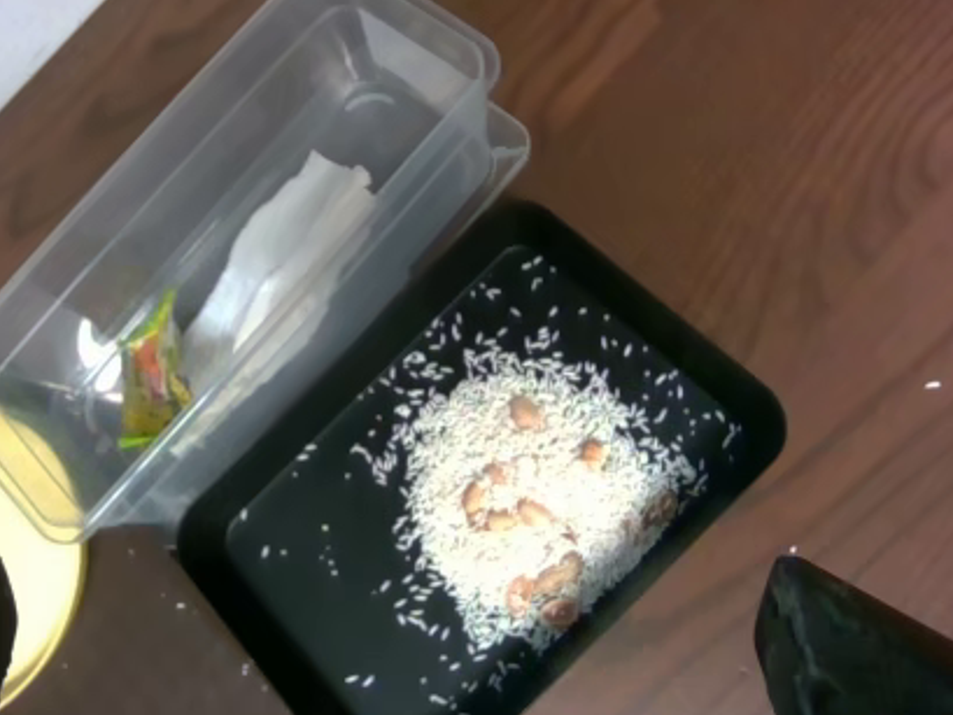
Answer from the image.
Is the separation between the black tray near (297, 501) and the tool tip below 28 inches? yes
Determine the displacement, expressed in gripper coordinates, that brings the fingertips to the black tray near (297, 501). 1.8 inches left / 7.4 inches down / 11.1 inches forward
